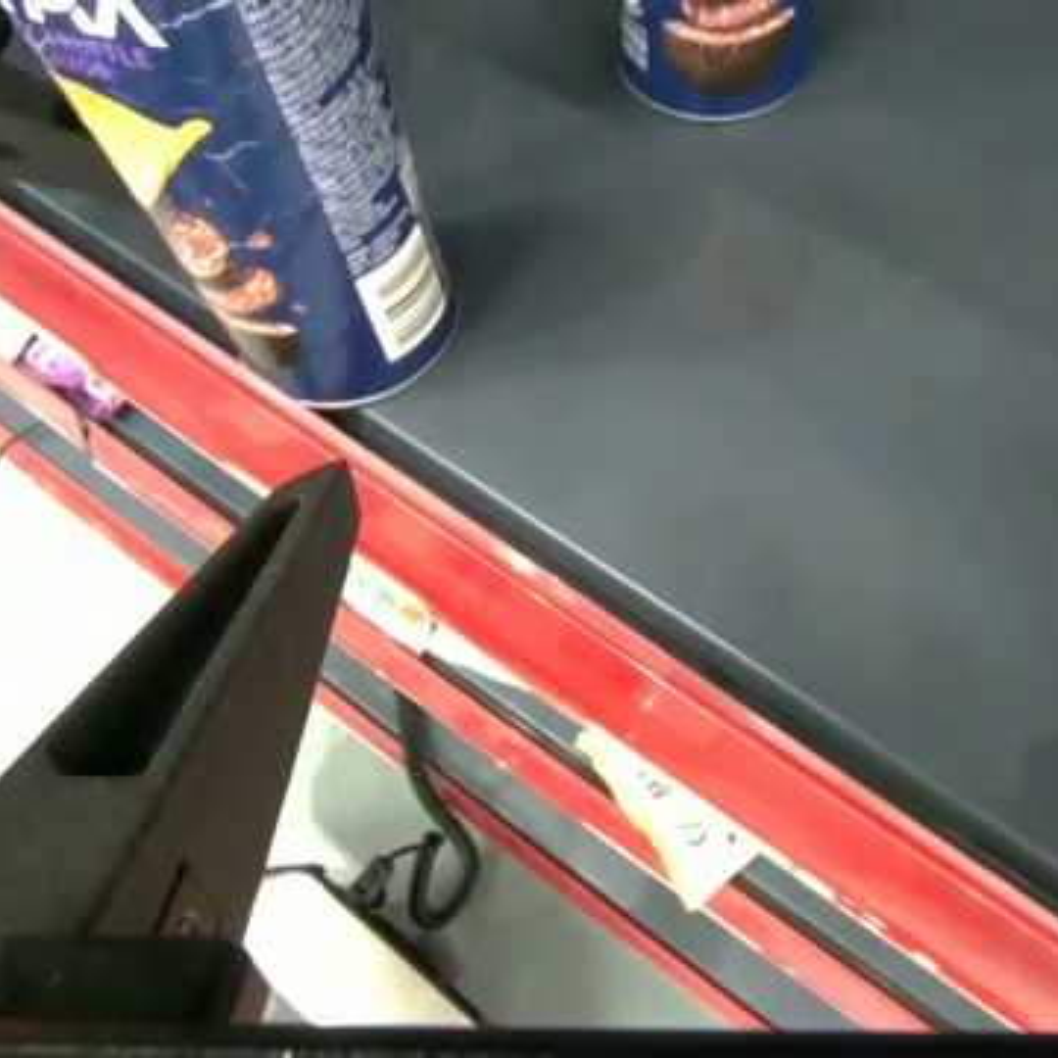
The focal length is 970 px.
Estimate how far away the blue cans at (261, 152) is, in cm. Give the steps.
Physical size ≈ 6.0 cm
Edge pixels: (157, 226), (383, 67)
Apparent size = √((383 - 157)² + (226 - 67)²) = 276 px
Distance = focal length × physical size / apparent size = 970 × 6.0 / 276 = 21.1 cm
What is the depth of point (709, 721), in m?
0.236
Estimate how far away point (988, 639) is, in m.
0.233
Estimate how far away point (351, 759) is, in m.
1.100
